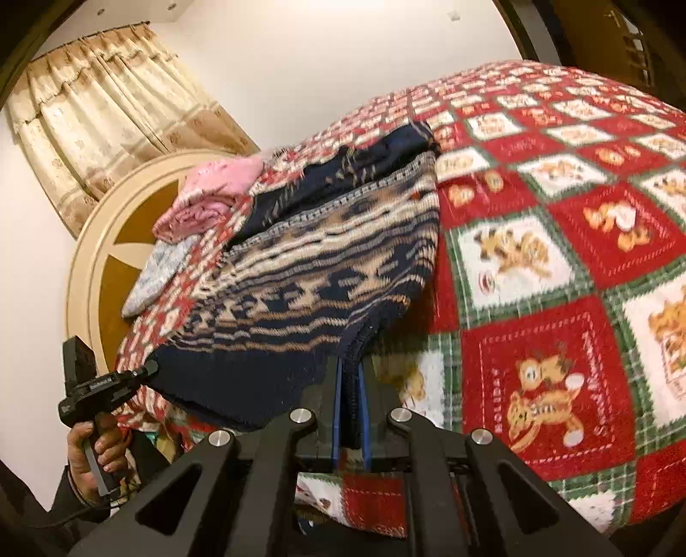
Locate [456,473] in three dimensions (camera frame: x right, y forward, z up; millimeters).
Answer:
(32, 59, -52)

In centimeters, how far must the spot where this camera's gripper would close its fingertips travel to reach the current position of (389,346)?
5.1

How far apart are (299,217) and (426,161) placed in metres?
0.223

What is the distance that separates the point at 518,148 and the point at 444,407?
0.308 m

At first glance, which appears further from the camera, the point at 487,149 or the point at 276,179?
the point at 276,179

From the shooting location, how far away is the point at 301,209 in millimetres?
453

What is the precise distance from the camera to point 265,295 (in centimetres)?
29.9

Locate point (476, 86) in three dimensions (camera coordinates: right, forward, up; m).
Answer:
(0.381, 0.513, 0.608)

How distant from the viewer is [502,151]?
24.8cm

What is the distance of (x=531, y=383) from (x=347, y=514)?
132 mm

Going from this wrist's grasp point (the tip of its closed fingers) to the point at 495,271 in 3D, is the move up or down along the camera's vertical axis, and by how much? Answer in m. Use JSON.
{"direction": "up", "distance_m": 0.053}

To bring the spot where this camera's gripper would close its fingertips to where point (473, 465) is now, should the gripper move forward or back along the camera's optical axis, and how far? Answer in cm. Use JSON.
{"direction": "back", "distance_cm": 7.6}

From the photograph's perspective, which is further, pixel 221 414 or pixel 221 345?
pixel 221 345

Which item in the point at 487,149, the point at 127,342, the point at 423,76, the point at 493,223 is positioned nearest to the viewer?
the point at 493,223

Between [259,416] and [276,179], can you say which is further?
[276,179]

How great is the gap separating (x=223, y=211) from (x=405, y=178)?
3.010 ft

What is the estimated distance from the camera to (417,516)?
4.1 centimetres

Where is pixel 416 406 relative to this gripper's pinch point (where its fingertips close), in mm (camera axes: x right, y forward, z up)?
(39, 7, -27)

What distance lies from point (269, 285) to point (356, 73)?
7.018 ft

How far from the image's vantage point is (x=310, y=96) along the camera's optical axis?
5.442ft

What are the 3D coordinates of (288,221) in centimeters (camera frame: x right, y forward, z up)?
(-10.0, 43.7, 12.8)

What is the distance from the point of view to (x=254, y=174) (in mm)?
1173

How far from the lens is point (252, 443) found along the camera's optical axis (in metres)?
0.066

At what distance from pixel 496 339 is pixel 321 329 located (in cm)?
13.5

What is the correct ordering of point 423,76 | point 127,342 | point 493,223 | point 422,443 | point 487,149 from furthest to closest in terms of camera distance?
1. point 423,76
2. point 127,342
3. point 487,149
4. point 493,223
5. point 422,443

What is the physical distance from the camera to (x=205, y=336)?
1.064 ft

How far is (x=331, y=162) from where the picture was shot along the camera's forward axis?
1.821 ft
